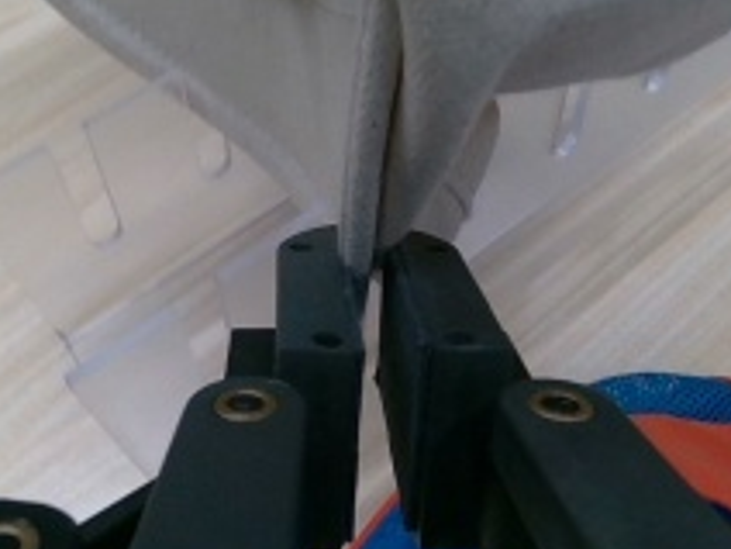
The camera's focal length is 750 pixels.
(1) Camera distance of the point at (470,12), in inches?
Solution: Approximately 3.3 in.
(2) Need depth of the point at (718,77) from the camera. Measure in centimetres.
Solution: Close to 26.8 cm.
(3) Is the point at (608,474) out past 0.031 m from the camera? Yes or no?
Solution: Yes.
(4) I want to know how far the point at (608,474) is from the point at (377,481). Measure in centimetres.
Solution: Looks like 13.4 cm.
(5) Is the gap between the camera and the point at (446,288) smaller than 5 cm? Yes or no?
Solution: No.
